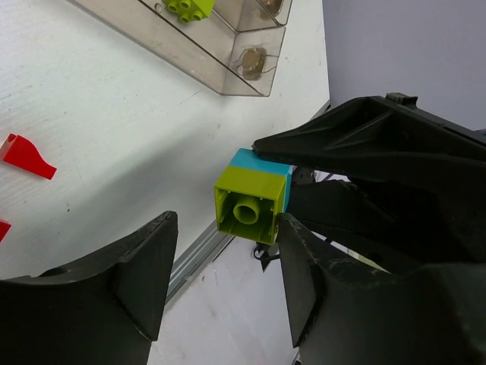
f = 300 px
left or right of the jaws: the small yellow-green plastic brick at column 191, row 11 left
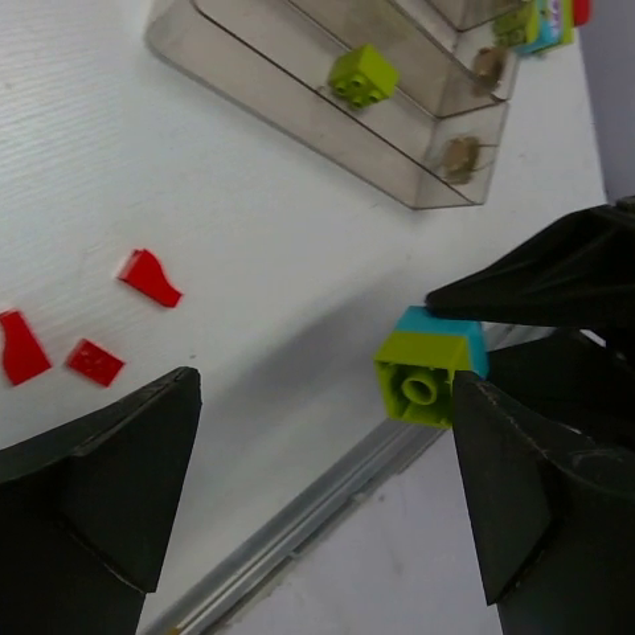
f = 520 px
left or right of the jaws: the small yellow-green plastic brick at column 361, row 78 right
